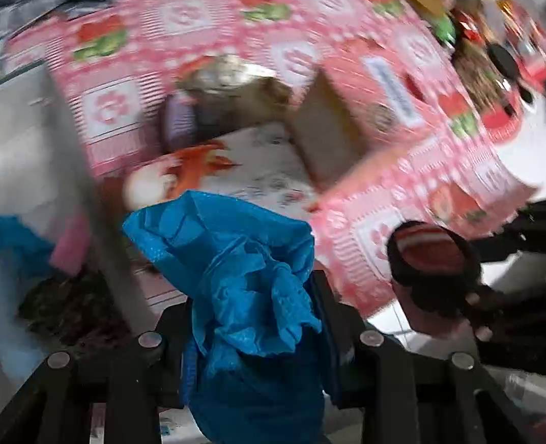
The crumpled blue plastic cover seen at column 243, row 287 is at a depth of 9.2 cm.
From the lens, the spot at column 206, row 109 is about 28.2 cm away.
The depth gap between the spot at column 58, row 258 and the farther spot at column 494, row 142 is 49.7 cm.
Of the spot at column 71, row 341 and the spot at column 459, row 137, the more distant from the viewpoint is the spot at column 459, row 137.
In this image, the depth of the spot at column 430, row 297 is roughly 14.4 cm.
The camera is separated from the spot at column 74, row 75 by 30.2 cm.
